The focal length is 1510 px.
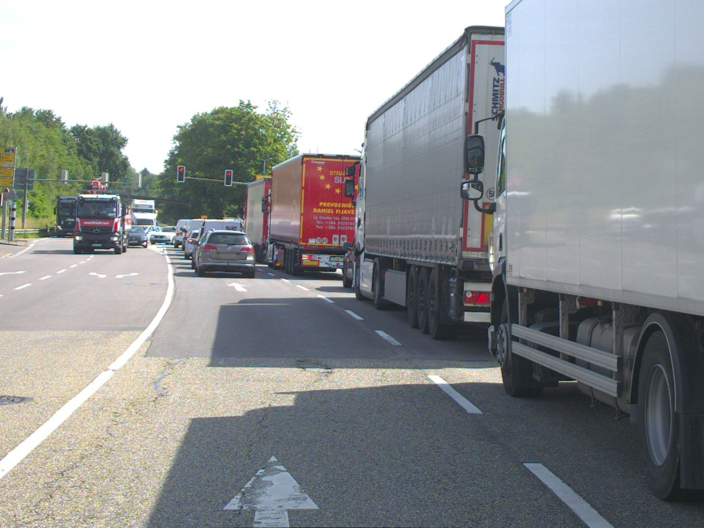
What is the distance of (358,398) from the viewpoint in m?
14.0

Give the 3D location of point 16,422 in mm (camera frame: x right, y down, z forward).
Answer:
(-2636, 1234, 11802)

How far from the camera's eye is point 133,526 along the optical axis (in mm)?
7804

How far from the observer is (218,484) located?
912cm

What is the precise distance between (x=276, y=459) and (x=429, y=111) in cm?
1414

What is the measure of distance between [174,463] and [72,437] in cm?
142

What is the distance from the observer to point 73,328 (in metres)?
22.7

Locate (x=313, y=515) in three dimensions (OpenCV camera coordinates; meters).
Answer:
(-0.21, 1.36, 8.25)

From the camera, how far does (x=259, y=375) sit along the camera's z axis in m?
16.0

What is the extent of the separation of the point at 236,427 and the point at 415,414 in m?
1.85

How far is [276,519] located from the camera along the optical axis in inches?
317

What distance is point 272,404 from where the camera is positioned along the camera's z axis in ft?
43.8

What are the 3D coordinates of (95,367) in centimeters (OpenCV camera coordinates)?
(-282, 113, 1650)

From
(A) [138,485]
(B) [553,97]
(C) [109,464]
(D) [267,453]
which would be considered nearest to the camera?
(A) [138,485]

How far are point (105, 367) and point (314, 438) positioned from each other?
5.80m

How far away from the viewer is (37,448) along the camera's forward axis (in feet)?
34.4

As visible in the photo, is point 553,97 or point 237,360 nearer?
point 553,97

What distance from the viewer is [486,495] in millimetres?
8934

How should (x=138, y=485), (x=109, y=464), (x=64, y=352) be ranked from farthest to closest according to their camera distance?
(x=64, y=352) > (x=109, y=464) > (x=138, y=485)

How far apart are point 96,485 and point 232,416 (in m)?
3.43

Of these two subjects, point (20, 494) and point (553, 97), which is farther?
point (553, 97)

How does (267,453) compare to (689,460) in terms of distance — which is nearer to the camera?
(689,460)

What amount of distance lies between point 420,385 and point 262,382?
1.61 metres
